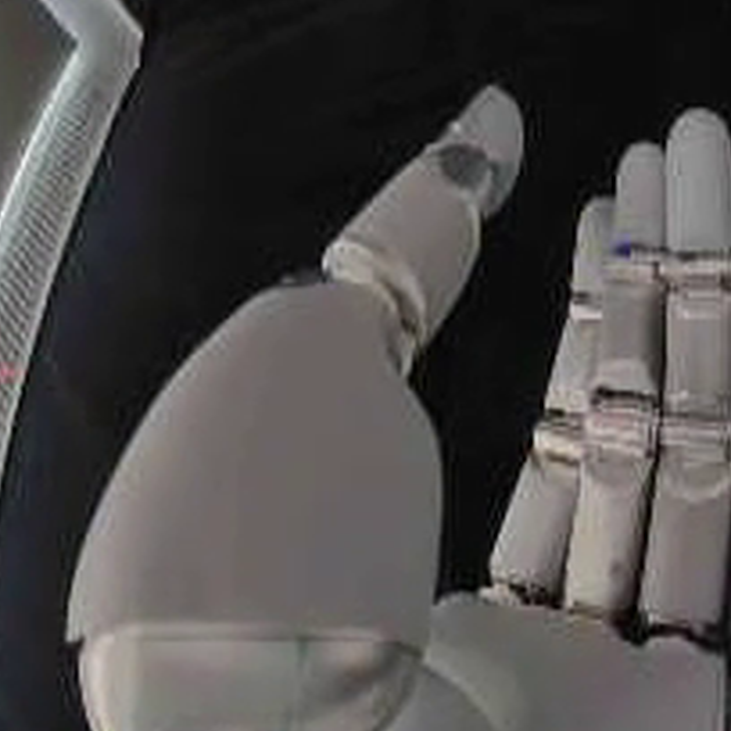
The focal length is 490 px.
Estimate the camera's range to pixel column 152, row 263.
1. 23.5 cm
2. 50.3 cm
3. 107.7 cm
3.

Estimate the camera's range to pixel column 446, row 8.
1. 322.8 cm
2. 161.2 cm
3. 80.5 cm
3.

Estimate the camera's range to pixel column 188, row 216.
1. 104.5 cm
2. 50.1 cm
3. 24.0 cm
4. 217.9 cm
1.

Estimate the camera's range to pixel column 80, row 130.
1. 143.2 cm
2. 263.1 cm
1.

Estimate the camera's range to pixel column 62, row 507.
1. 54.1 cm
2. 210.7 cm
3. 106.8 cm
3.

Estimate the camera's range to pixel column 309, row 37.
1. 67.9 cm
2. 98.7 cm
2.

